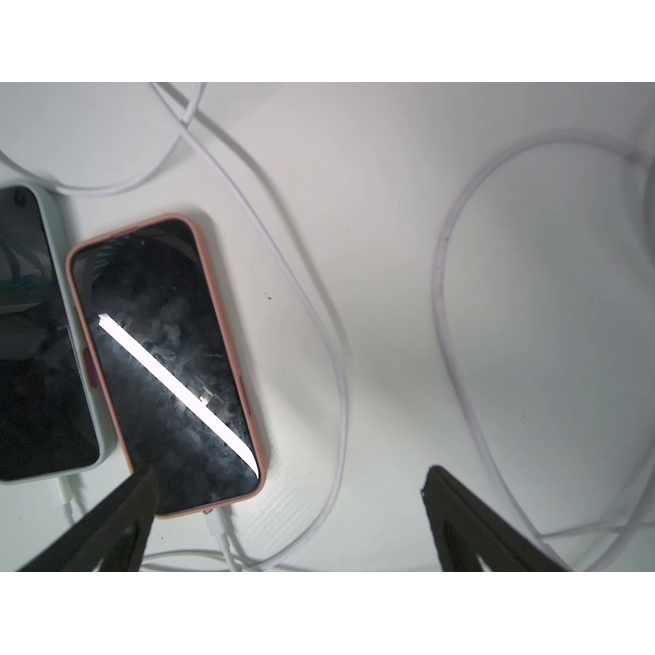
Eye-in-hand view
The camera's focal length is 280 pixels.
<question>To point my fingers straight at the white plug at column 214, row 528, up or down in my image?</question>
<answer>down</answer>
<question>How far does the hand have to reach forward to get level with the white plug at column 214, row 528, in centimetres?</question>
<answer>around 3.1 cm</answer>
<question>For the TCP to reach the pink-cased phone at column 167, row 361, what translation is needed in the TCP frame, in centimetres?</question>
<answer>6.8 cm to the left, 0.3 cm up, 6.4 cm forward</answer>
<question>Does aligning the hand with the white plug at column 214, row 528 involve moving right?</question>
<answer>no</answer>
